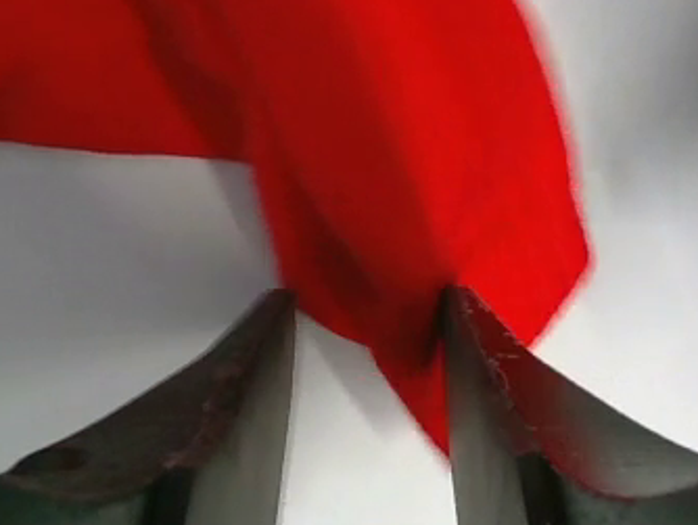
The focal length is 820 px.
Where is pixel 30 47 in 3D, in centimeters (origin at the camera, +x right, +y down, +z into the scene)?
(-4.5, -3.1, 11.5)

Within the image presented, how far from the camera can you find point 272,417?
125mm

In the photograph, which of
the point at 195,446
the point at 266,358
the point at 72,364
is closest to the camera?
the point at 195,446

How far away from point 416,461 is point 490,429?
0.087 m

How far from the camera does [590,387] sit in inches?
7.80

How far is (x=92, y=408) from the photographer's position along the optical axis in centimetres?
14.5

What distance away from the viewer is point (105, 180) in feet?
0.436

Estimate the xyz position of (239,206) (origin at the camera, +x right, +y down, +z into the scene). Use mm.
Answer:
(-19, -10, 144)

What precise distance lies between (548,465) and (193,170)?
0.086 metres

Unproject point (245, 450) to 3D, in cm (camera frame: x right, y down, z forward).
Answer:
(-1.2, 2.3, 10.1)

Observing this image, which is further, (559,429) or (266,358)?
(266,358)

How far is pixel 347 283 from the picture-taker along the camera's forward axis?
146 mm

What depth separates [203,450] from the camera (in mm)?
80

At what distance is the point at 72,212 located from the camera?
13.2 centimetres

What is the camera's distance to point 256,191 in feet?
0.461

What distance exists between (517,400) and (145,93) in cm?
7.4

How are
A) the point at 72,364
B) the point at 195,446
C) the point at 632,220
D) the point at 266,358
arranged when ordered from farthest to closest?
the point at 632,220 → the point at 72,364 → the point at 266,358 → the point at 195,446

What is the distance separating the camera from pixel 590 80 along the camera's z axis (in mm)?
168

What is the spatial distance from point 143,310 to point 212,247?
16 millimetres

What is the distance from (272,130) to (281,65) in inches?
0.48

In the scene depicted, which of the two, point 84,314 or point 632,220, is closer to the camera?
point 84,314

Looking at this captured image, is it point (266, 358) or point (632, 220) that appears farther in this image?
point (632, 220)

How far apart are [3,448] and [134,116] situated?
0.061 metres
